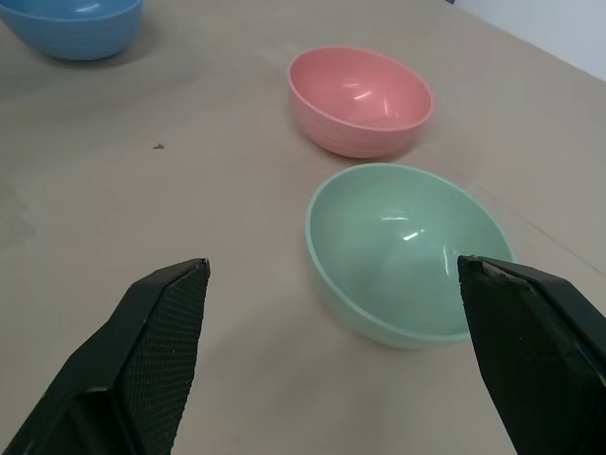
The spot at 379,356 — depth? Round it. 23 cm
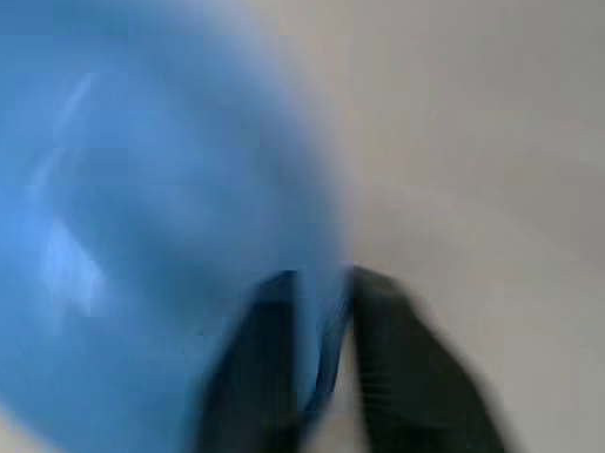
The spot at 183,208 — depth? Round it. 12 cm
